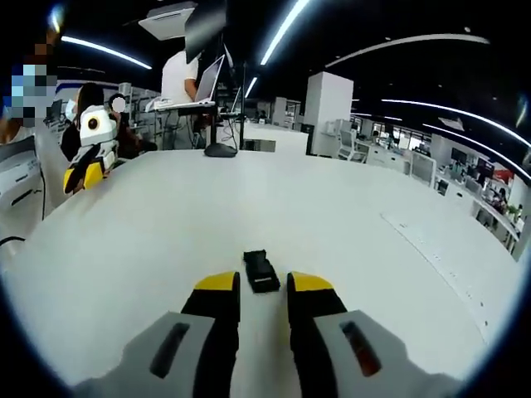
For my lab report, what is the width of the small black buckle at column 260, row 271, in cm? Approximately 2.0 cm.
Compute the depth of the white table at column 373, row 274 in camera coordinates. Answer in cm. Approximately 13.8 cm.
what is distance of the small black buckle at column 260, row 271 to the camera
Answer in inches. Approximately 4.9 in.
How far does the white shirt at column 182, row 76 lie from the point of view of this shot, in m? Approximately 0.865 m.
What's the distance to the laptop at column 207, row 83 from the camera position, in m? Approximately 0.737 m.
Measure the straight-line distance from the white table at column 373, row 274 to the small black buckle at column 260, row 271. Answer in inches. Approximately 4.5 in.
